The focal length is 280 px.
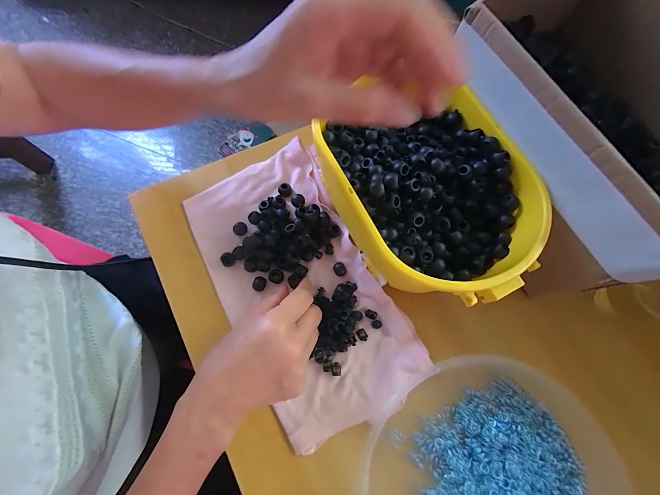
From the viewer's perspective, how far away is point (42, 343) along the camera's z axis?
219 millimetres

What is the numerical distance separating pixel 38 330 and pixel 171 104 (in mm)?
203

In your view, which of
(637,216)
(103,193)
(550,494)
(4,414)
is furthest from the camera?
(103,193)

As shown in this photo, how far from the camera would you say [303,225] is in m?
0.309

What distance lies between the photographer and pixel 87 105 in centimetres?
24.8

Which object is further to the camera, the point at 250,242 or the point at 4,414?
the point at 250,242

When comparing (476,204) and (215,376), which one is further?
(476,204)

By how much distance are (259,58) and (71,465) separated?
12.74 inches

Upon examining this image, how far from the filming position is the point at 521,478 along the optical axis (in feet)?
0.802

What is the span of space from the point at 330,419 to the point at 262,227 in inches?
8.10

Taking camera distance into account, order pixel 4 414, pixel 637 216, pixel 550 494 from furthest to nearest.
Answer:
pixel 550 494 → pixel 637 216 → pixel 4 414

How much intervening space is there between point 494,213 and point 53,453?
403mm

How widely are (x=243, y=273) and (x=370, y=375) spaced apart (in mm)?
170

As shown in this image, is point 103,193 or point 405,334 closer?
point 405,334

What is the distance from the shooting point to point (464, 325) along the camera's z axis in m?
0.302

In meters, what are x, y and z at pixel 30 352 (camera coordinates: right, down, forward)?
(-0.221, 0.078, 0.207)

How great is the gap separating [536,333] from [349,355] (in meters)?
0.205

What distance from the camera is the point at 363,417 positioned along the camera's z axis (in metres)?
0.264

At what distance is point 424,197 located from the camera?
9.89 inches

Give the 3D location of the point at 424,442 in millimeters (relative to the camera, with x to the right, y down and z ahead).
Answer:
(90, 184, 265)

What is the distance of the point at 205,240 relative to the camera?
0.315 m

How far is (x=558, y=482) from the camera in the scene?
249 mm

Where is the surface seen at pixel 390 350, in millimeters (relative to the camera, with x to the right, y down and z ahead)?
(62, 104, 284)
